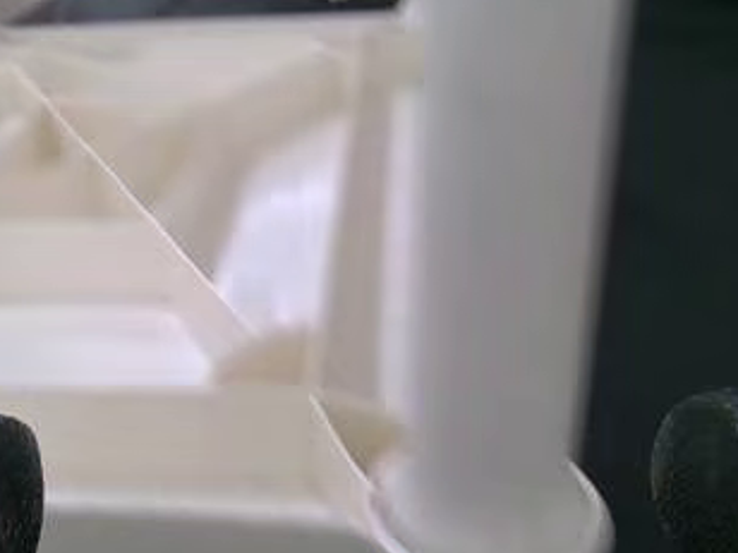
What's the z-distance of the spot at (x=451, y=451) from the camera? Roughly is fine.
~20 centimeters

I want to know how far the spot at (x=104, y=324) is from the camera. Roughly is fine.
~34 centimeters

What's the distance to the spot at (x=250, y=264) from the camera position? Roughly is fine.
~37 centimeters

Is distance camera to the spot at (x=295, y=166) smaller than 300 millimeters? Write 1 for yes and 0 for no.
0

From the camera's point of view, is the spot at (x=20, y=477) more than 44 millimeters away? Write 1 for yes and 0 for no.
1

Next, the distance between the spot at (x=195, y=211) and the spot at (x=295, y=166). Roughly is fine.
~6 centimeters

